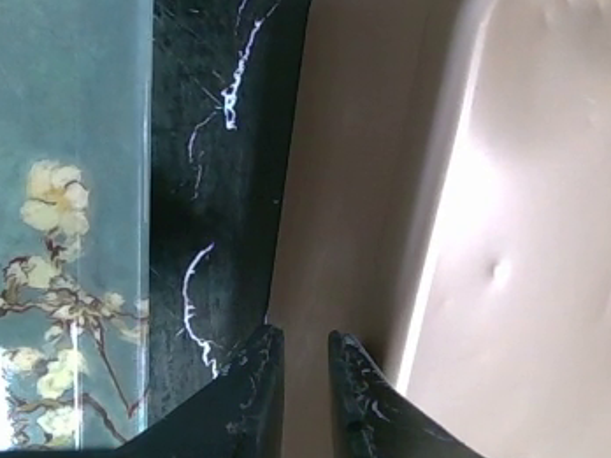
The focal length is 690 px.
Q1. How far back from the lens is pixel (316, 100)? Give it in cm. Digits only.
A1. 16.7

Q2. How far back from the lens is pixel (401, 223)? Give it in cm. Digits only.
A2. 13.5

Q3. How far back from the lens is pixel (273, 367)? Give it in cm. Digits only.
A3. 11.6

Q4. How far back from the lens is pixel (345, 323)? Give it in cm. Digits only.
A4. 15.2

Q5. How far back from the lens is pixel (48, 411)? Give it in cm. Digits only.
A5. 16.3

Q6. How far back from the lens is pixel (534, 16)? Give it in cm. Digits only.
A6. 12.8

